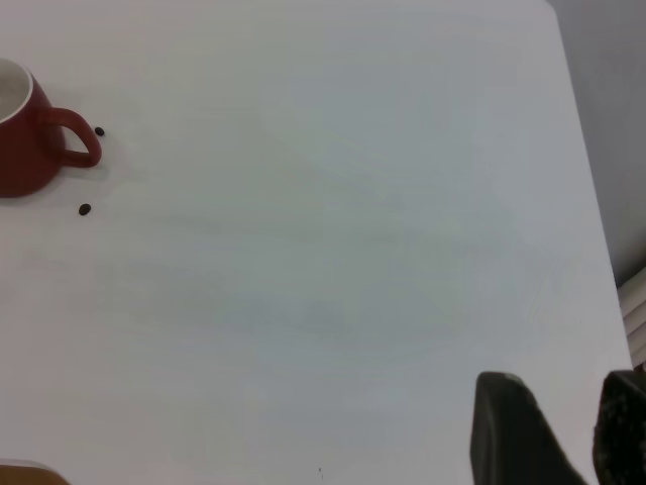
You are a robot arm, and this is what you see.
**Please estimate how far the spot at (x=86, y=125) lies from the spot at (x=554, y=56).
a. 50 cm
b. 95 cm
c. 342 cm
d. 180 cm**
a

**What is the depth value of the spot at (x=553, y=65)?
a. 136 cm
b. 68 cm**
b

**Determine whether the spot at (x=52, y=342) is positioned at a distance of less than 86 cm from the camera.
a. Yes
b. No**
a

